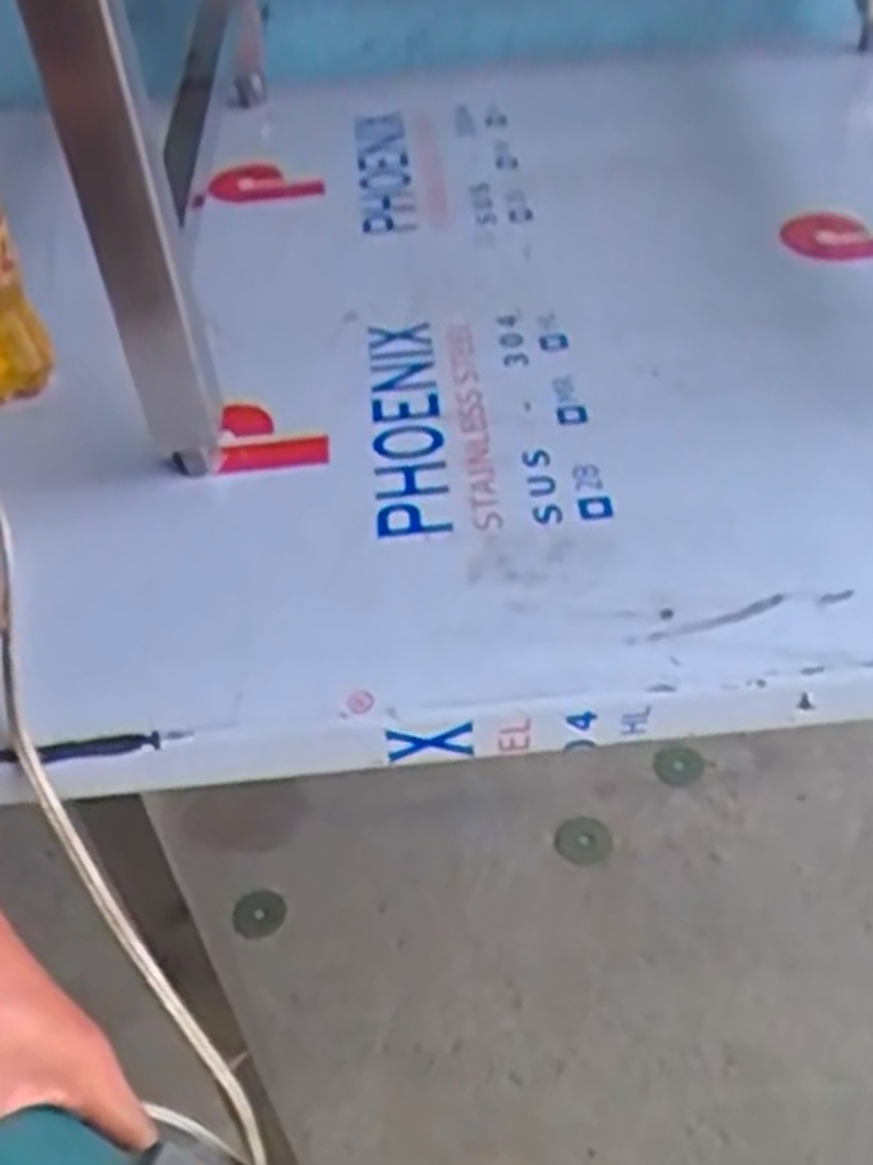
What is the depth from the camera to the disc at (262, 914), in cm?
144.4
